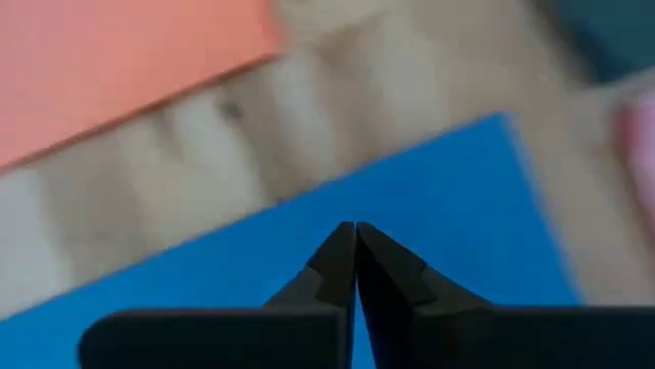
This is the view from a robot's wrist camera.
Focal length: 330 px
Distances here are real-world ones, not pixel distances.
As the crow flies, the point at 462,244 to the point at 102,183 is 15.6 cm.
From the lens, the point at 462,244 is about 13.2 cm away.
The depth at the point at 381,32 is 13.6 cm.
